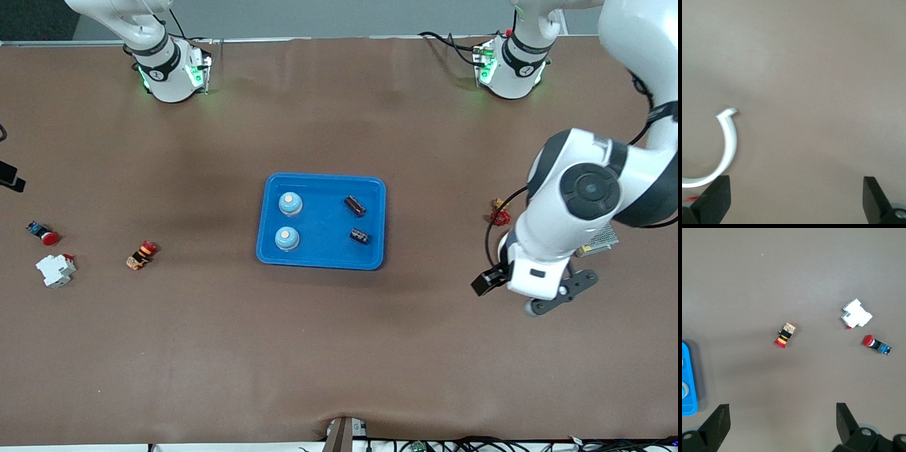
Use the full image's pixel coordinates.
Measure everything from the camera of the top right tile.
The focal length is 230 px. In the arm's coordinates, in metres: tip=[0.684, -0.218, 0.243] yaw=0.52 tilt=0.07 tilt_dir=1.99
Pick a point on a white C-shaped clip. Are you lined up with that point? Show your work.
White C-shaped clip: pixel (729, 150)
Going straight down, the gripper lands at: (804, 134)
Gap right in the picture ≈ -0.131 m
Gap up in the picture ≈ -0.023 m
Picture right, in the arm's axes = (cos(yaw), sin(yaw)) = (cos(0.52), sin(0.52)) = (0.868, 0.497)
Picture up, in the arm's axes = (-sin(yaw), cos(yaw)) = (-0.497, 0.868)
Move = gap right × picture right + gap up × picture up = -0.131 × (0.868, 0.497) + (-0.023) × (-0.497, 0.868) = (-0.102, -0.085) m
Goal = tip + move = (0.684, -0.218) + (-0.102, -0.085) = (0.582, -0.303) m
Length of the move = √((-0.102)² + (-0.085)²) = 0.133 m
Lined up (within 0.02 m)? 0.133 ≥ 0.02, so no
